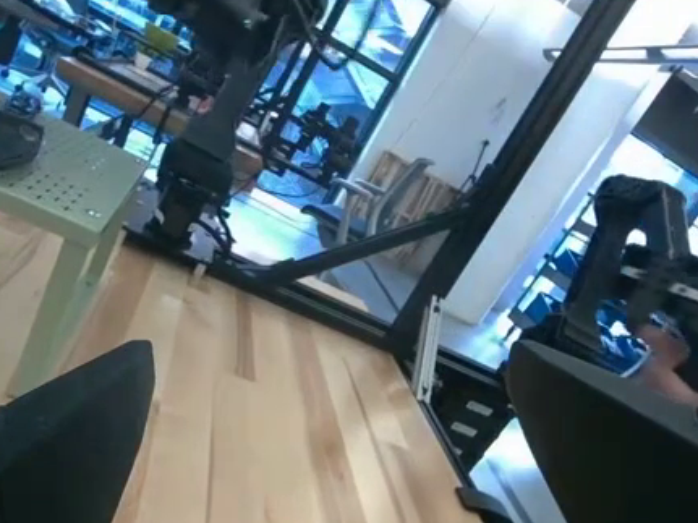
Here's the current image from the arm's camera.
- distance from camera to the spot at (4,101), in inches?
= 15.5
- Tell me the distance from the camera to the spot at (395,412). Give it in inches.
= 23.9
- Depth estimate for the spot at (452,112), please. Give it in inches.
= 180.3
- Which sits in front relative to the camera, the spot at (596,493) or the spot at (318,522)?
= spot at (596,493)
- What's the z-distance of the spot at (642,117) from the camera, in inches?
= 184.0
- Need depth of the spot at (368,107) from the camera. Give it in inches.
= 174.4
